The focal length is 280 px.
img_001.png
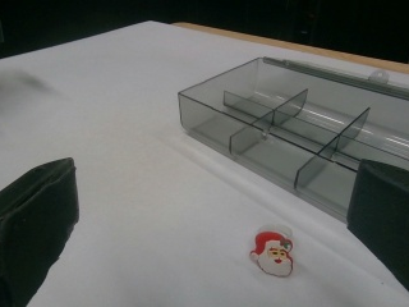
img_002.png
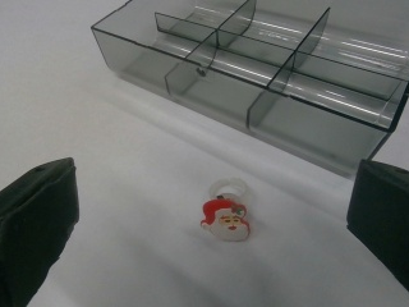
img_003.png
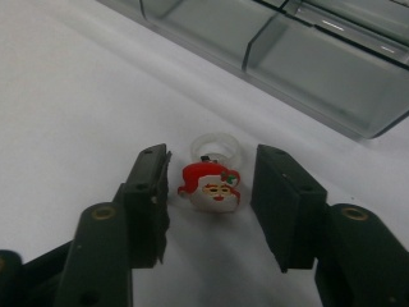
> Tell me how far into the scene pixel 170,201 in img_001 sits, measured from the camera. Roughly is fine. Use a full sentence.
The camera is separated from pixel 170,201 in img_001 by 203mm.
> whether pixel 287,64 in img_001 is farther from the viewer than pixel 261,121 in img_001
Yep.
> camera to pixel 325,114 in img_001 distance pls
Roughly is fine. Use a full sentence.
By my estimate, pixel 325,114 in img_001 is 285mm from the camera.
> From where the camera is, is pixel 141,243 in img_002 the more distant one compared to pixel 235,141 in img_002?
Nope.
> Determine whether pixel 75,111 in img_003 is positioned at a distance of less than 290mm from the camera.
Yep.
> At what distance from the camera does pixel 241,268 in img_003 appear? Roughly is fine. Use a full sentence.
Along the camera's viewing axis, pixel 241,268 in img_003 is 103mm out.
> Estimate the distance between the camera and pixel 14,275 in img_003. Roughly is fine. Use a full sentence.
The distance from the camera to pixel 14,275 in img_003 is 49mm.
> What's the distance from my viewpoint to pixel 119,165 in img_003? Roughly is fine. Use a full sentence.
Looking through the camera, pixel 119,165 in img_003 is about 116mm away.
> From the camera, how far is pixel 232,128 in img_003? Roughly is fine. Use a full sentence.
Looking through the camera, pixel 232,128 in img_003 is about 128mm away.
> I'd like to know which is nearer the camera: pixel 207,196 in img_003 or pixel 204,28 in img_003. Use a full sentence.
Of pixel 207,196 in img_003 and pixel 204,28 in img_003, the camera is closer to pixel 207,196 in img_003.
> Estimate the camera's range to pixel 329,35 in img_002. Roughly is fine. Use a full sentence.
The camera sees pixel 329,35 in img_002 at a depth of 217mm.
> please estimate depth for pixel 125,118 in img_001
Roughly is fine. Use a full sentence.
The camera's distance to pixel 125,118 in img_001 comes out to 298mm.
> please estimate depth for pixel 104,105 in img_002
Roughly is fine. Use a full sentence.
Looking through the camera, pixel 104,105 in img_002 is about 199mm away.
